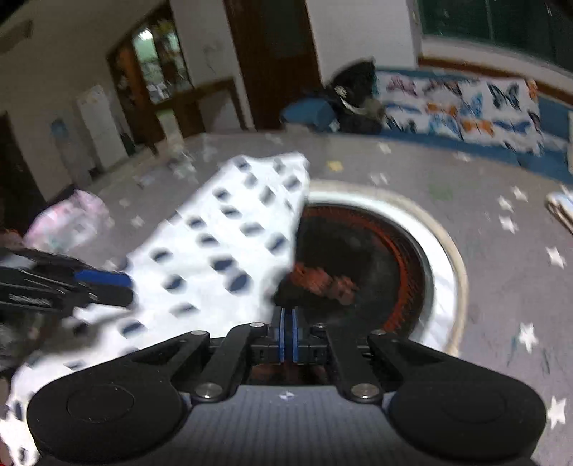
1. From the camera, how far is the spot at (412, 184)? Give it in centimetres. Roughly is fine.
About 31 cm.
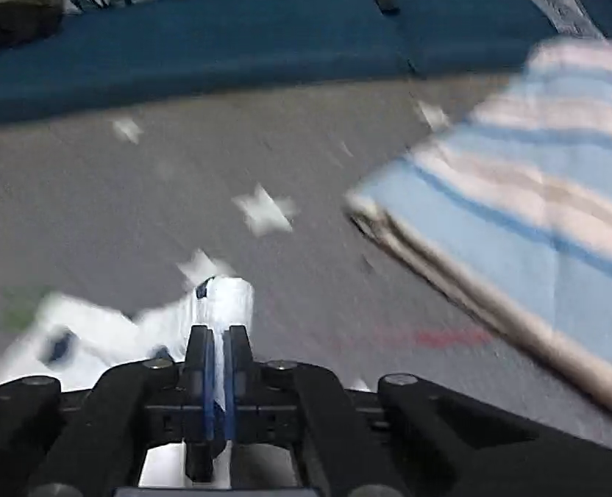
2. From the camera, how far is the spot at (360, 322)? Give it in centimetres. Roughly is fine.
About 23 cm.
